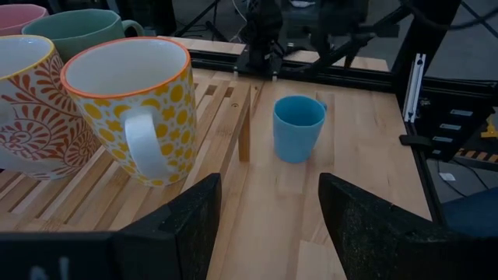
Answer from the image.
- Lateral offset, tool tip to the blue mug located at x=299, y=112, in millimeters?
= right by 80
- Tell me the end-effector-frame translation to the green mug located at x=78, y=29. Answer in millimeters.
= left by 205, up by 78 and forward by 211
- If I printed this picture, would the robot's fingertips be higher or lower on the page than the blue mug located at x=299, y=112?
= lower
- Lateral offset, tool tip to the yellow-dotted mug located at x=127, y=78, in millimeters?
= left by 111
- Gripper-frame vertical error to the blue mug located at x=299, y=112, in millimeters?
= down by 53
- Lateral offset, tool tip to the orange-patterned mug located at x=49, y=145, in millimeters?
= left by 174
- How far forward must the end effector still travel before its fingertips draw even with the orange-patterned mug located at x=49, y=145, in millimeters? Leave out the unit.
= 92
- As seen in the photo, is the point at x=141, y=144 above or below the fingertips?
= above
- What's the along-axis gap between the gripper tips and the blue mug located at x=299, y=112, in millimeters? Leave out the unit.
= 365
